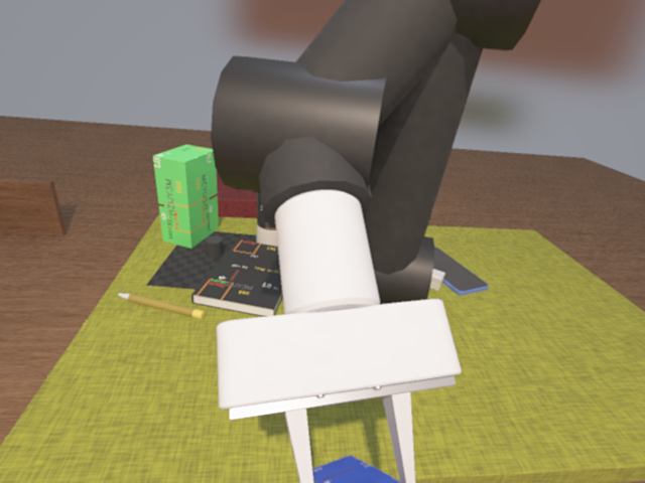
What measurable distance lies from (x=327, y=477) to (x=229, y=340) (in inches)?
4.87

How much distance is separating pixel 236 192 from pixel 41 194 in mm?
1043

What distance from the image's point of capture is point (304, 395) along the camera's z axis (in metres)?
0.207

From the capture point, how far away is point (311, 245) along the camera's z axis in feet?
0.762

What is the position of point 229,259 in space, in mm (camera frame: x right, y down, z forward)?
(-158, 30, 635)

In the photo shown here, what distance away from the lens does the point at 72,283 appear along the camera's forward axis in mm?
1771

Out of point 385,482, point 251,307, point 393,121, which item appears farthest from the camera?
point 251,307

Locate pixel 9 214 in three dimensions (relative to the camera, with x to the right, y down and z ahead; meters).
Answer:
(-1.713, -0.146, 2.044)

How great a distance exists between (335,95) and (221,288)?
0.387 metres

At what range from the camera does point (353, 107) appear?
247 mm

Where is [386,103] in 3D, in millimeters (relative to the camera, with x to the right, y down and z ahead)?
(47, -101, 272)

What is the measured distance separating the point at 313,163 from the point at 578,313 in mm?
598

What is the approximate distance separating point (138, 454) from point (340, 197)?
0.309 m

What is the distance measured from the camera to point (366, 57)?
25.1cm

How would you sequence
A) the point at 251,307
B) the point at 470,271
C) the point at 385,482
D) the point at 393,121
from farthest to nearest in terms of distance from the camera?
the point at 470,271, the point at 251,307, the point at 393,121, the point at 385,482

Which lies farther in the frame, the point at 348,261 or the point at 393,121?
the point at 393,121

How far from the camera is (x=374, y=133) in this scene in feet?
0.803

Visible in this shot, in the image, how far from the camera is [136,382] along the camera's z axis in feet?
1.370

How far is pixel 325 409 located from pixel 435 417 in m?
0.124

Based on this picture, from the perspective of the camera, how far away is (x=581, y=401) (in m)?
0.454

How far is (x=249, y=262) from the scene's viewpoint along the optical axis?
2.075 ft

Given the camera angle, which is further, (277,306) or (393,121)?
(277,306)

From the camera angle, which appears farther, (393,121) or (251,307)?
(251,307)
